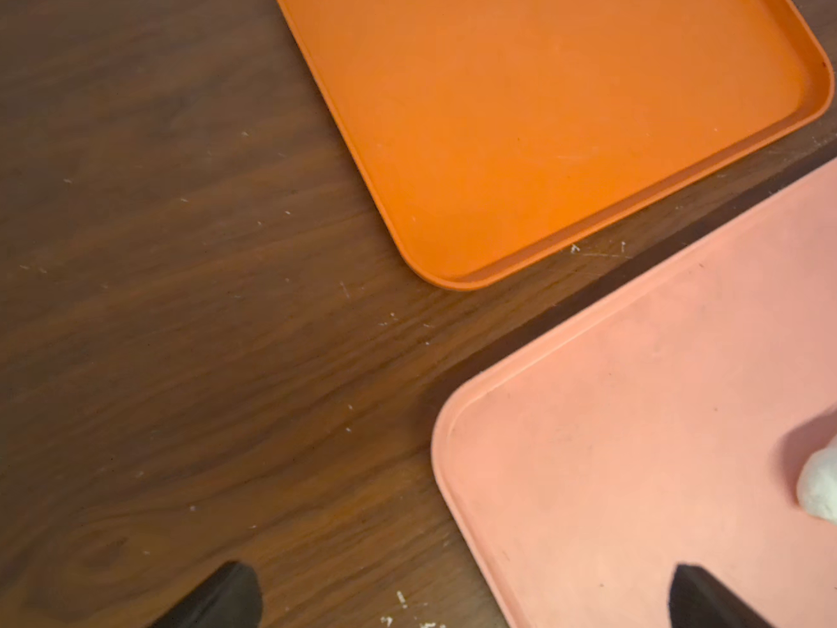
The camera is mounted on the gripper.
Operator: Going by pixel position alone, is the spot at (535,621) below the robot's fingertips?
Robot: Yes.
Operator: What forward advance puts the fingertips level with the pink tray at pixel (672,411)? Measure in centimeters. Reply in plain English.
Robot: I'd say 12.4 cm.
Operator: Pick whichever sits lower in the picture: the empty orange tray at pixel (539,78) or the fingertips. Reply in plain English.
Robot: The fingertips are lower in the picture.
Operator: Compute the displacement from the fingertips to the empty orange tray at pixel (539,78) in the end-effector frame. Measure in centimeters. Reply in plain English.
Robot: Estimate: 5.1 cm right, 8.7 cm up and 23.2 cm forward.
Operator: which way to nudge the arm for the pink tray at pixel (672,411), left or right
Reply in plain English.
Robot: Right for the pink tray at pixel (672,411).
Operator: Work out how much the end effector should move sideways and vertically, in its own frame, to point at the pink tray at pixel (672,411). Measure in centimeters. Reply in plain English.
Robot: The alignment correction needed for the pink tray at pixel (672,411) in the end effector's frame is 11.8 cm right and 6.5 cm down.
